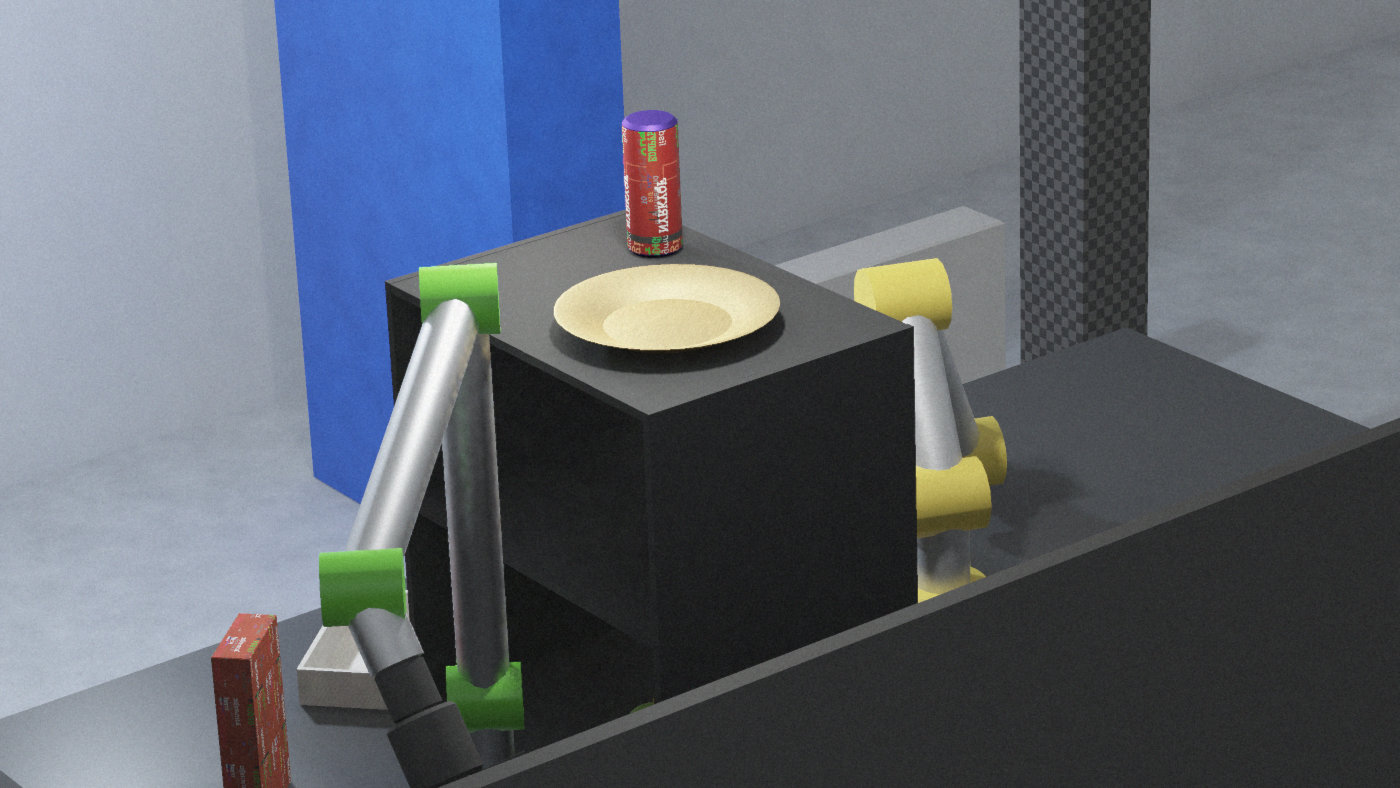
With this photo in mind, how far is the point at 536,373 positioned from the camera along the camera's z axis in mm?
3825

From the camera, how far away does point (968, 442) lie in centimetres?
412.6

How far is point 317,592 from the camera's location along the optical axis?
5.655 metres

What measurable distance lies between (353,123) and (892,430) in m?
2.211

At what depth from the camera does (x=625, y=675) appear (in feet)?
12.780

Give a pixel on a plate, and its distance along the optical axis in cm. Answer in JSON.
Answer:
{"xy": [666, 307], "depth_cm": 359.4}

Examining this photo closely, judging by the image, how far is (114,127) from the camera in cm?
597.0

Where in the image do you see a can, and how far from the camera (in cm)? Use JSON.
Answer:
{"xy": [652, 183], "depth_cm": 368.7}

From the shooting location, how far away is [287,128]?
5.788 metres

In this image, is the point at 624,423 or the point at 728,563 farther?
the point at 624,423

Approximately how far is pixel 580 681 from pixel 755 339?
0.522 metres

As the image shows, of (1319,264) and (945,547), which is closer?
(945,547)

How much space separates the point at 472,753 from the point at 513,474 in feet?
2.187

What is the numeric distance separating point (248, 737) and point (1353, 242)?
3.574 metres

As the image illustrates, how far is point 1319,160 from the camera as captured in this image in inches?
282.09

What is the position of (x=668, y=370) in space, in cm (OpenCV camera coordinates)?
(-2.8, -2.1, 346.7)

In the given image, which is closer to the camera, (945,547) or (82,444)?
(945,547)

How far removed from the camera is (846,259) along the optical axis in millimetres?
5693

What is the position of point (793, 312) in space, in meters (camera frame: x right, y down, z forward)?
(0.086, -0.075, 3.582)
